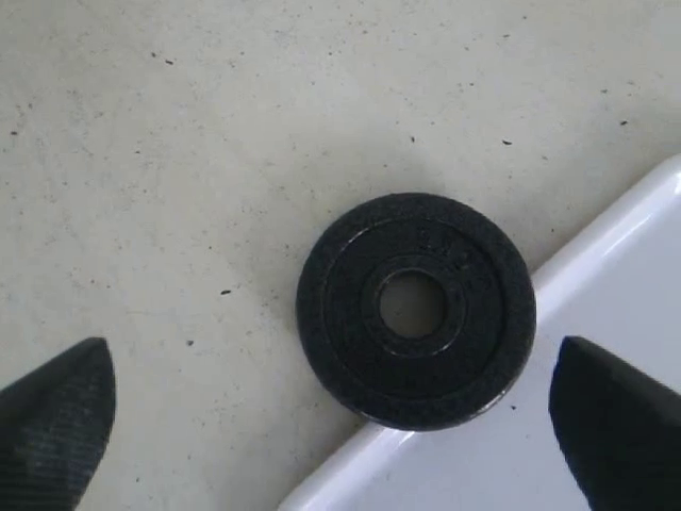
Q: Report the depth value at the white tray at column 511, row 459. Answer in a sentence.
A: The white tray at column 511, row 459 appears at a camera distance of 8.4 in.
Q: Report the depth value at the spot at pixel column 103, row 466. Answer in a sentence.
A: The spot at pixel column 103, row 466 appears at a camera distance of 8.6 in.
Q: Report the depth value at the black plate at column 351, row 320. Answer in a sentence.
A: The black plate at column 351, row 320 appears at a camera distance of 8.0 in.
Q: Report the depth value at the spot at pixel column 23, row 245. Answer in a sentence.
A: The spot at pixel column 23, row 245 appears at a camera distance of 9.0 in.
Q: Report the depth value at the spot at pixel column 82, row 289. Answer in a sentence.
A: The spot at pixel column 82, row 289 appears at a camera distance of 8.9 in.
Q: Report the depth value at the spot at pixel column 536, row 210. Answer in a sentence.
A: The spot at pixel column 536, row 210 appears at a camera distance of 8.8 in.
